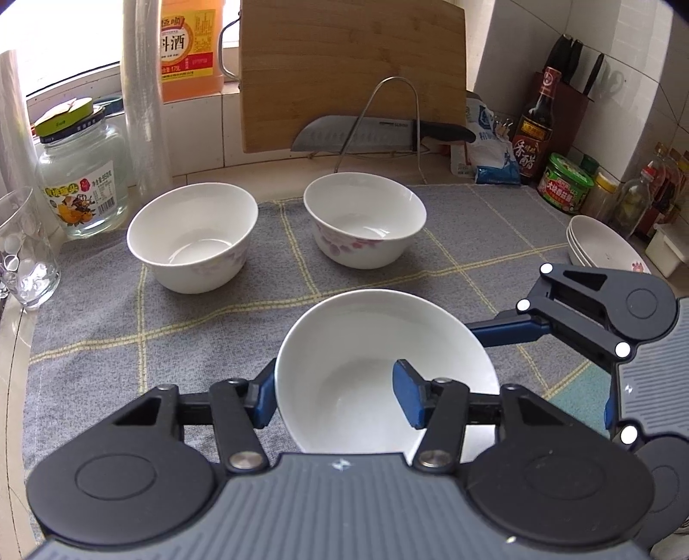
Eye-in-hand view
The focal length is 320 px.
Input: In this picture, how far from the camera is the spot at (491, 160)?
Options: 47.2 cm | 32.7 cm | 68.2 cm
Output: 47.2 cm
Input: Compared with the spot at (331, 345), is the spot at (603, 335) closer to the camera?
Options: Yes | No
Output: Yes
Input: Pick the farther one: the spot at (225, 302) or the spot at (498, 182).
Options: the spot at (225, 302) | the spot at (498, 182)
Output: the spot at (498, 182)
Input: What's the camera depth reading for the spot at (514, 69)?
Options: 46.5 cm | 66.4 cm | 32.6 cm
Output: 46.5 cm
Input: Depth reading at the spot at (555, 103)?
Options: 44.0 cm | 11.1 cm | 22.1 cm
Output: 44.0 cm
